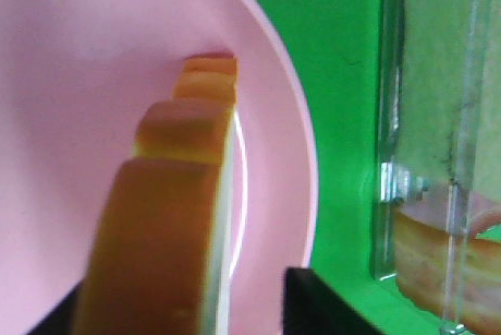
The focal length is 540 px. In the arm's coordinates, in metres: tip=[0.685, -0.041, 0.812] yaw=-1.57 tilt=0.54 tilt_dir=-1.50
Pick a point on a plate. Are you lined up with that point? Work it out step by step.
Plate: at (15, 49)
Going straight down, the gripper lands at: (78, 198)
Offset right in the picture ≈ -0.017 m
Offset up in the picture ≈ 0.049 m
Picture right, in the arm's axes = (cos(yaw), sin(yaw)) = (cos(-1.57), sin(-1.57)) = (0.001, -1.000)
Picture up, in the arm's axes = (-sin(yaw), cos(yaw)) = (1.000, 0.001)
Move = offset right × picture right + offset up × picture up = -0.017 × (0.001, -1.000) + 0.049 × (1.000, 0.001) = (0.049, 0.017) m
Target = tip + move = (0.685, -0.041) + (0.049, 0.017) = (0.734, -0.024) m
Distance to move = √(0.049² + 0.017²) = 0.052 m
Lined up (within 0.02 m)? 0.052 ≥ 0.02, so no
